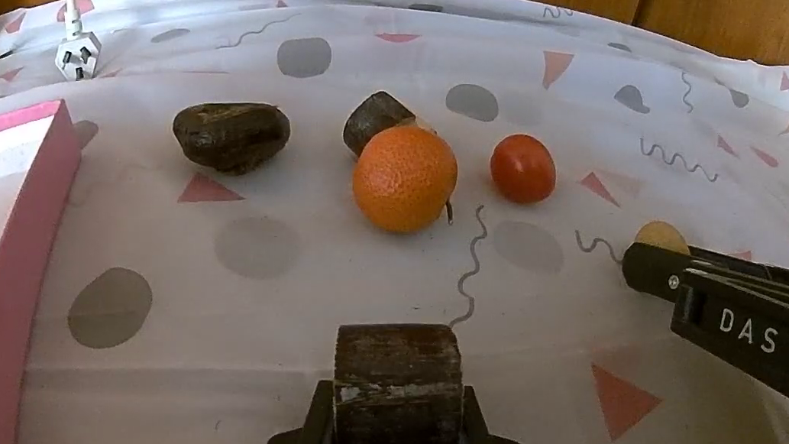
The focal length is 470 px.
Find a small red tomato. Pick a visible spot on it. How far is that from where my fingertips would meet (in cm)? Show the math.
Where the fingertips would meet: at (391, 396), depth: about 13.1 cm
Small red tomato: at (521, 163), depth: about 18.8 cm
Ahead = object depth - fingertip depth = 18.8 - 13.1 = 5.7 cm
Right of the fingertips: about 5.4 cm
Down from the fingertips: about -8.1 cm
Straight-line distance = sqrt(ahead^2 + right^2 + down^2) = sqrt(5.7^2 + 5.4^2 + (-8.1)^2) = 11.3 cm
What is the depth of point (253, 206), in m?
0.17
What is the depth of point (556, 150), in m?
0.24
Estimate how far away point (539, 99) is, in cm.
26.9
